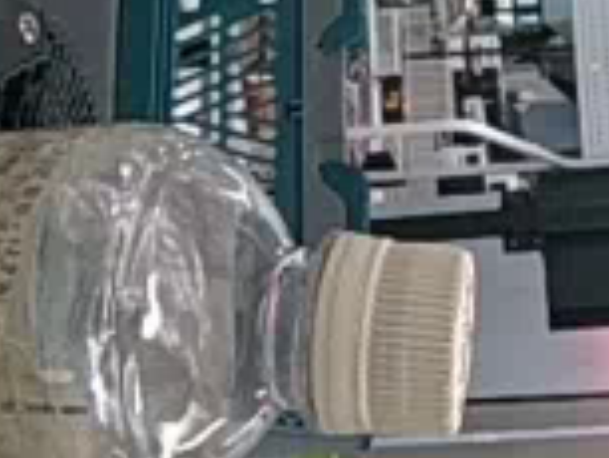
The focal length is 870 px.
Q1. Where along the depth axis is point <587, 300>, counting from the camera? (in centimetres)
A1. 151.3cm

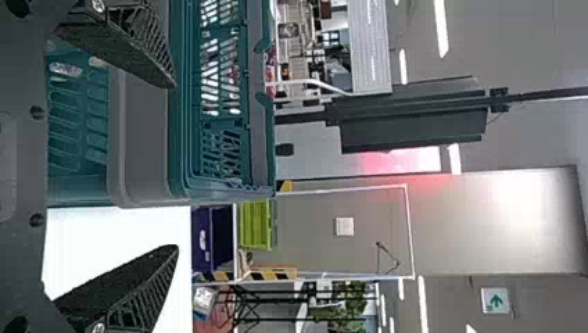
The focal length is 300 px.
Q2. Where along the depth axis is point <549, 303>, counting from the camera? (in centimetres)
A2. 225.7cm

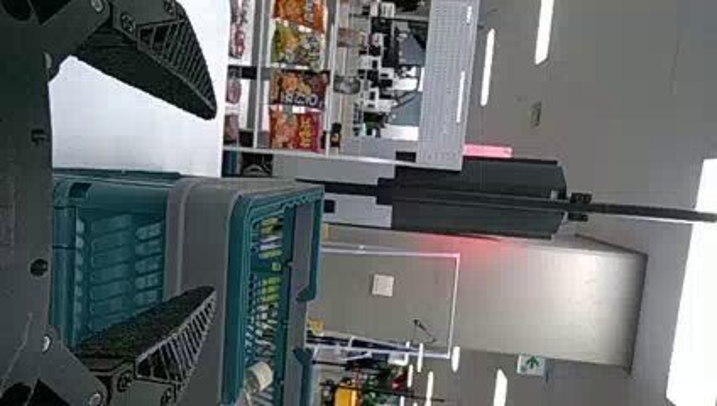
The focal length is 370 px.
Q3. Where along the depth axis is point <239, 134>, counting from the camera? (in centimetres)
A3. 182.2cm

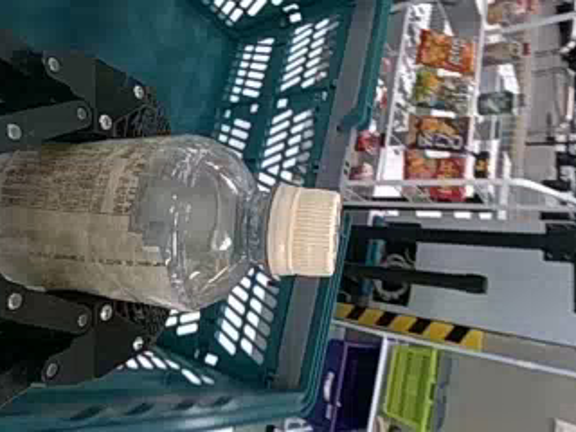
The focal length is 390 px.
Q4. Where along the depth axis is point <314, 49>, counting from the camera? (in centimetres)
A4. 44.3cm

